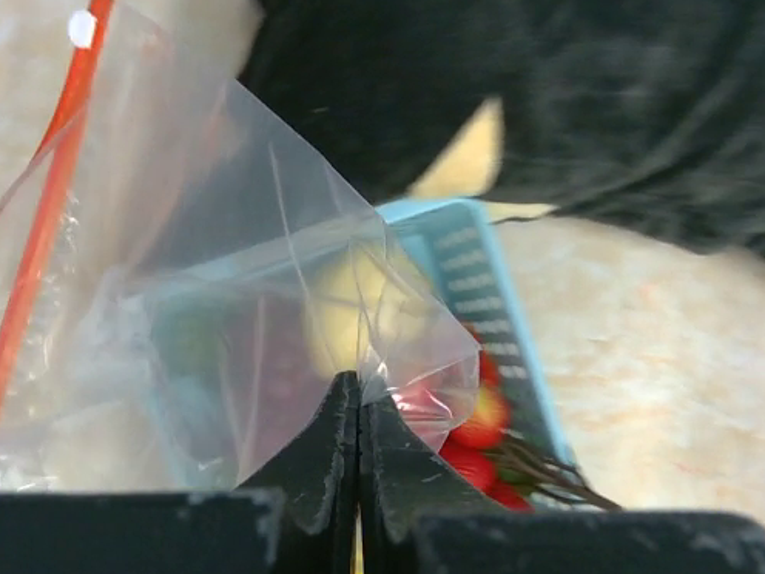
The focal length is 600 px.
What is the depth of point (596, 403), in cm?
45.1
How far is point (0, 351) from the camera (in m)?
0.33
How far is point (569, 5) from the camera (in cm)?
25.4
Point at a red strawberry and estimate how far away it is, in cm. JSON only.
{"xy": [481, 432], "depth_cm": 32.7}
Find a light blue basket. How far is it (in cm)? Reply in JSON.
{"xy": [451, 239], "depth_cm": 38.1}
